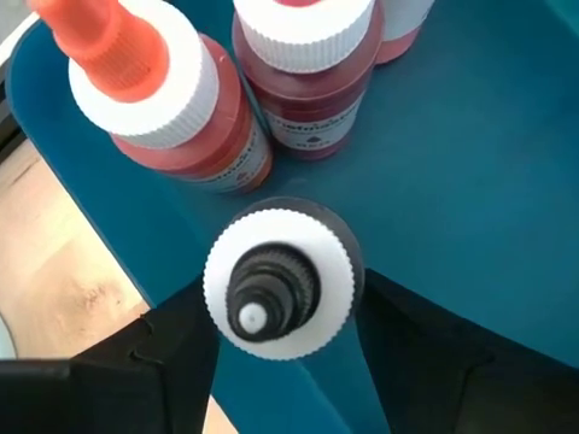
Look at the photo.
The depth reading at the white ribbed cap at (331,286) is 6.8 cm.
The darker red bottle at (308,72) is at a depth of 7.8 cm.
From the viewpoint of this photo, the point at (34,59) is 10.4 cm away.
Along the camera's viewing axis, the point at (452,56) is 16.1 cm out.
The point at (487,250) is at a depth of 15.9 cm.
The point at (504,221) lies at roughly 15.9 cm from the camera.
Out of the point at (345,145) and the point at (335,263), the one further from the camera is the point at (345,145).
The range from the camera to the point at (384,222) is 16.0 cm.
